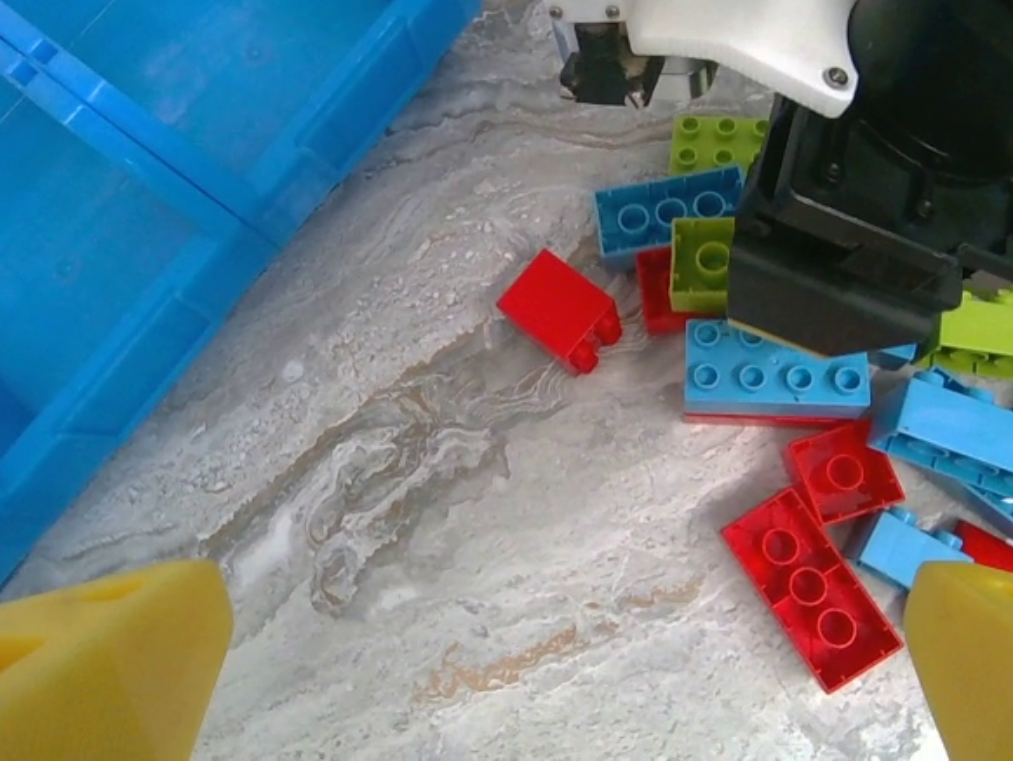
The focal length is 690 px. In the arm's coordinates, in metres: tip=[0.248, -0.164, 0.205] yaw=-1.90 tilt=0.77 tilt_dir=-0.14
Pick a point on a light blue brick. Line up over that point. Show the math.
Light blue brick: at (742, 373)
Where the gripper would land: (652, 576)
Gap right in the picture ≈ 0.038 m
Gap up in the picture ≈ 0.069 m
Picture right, in the arm's axes = (cos(yaw), sin(yaw)) = (cos(-1.90), sin(-1.90)) = (-0.323, -0.946)
Picture up, in the arm's axes = (-sin(yaw), cos(yaw)) = (0.946, -0.323)
Move = gap right * picture right + gap up * picture up = 0.038 * (-0.323, -0.946) + 0.069 * (0.946, -0.323) = (0.053, -0.058) m
Target = tip + move = (0.248, -0.164) + (0.053, -0.058) = (0.301, -0.222) m
Distance to move = sqrt(0.053^2 + (-0.058)^2) = 0.079 m
Lined up already (within 0.02 m)? 0.079 >= 0.02, so no
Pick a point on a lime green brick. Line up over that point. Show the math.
Lime green brick: at (698, 239)
Where the gripper would land: (652, 576)
Gap right in the picture ≈ 0.026 m
Gap up in the picture ≈ 0.122 m
Picture right, in the arm's axes = (cos(yaw), sin(yaw)) = (cos(-1.90), sin(-1.90)) = (-0.323, -0.946)
Picture up, in the arm's axes = (-sin(yaw), cos(yaw)) = (0.946, -0.323)
Move = gap right * picture right + gap up * picture up = 0.026 * (-0.323, -0.946) + 0.122 * (0.946, -0.323) = (0.107, -0.064) m
Target = tip + move = (0.248, -0.164) + (0.107, -0.064) = (0.355, -0.228) m
Distance to move = sqrt(0.107^2 + (-0.064)^2) = 0.125 m
Lined up already (within 0.02 m)? 0.125 >= 0.02, so no
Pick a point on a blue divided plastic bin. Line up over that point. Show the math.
Blue divided plastic bin: at (254, 54)
Where the gripper would land: (652, 576)
Gap right in the picture ≈ -0.204 m
Gap up in the picture ≈ 0.273 m
Picture right, in the arm's axes = (cos(yaw), sin(yaw)) = (cos(-1.90), sin(-1.90)) = (-0.323, -0.946)
Picture up, in the arm's axes = (-sin(yaw), cos(yaw)) = (0.946, -0.323)
Move = gap right * picture right + gap up * picture up = -0.204 * (-0.323, -0.946) + 0.273 * (0.946, -0.323) = (0.324, 0.105) m
Target = tip + move = (0.248, -0.164) + (0.324, 0.105) = (0.572, -0.059) m
Distance to move = sqrt(0.324^2 + 0.105^2) = 0.341 m
Lined up already (within 0.02 m)? 0.341 >= 0.02, so no
